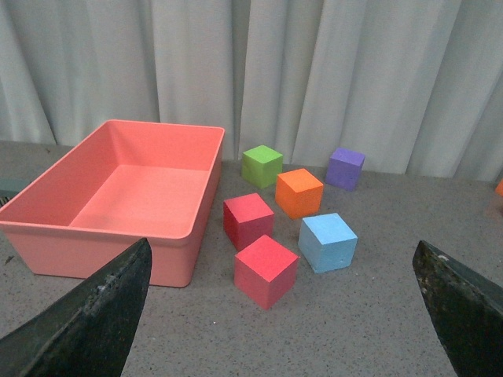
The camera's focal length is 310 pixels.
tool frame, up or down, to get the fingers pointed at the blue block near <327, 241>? Down.
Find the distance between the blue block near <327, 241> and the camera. 43.0 centimetres.
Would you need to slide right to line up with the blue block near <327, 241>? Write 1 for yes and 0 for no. 1
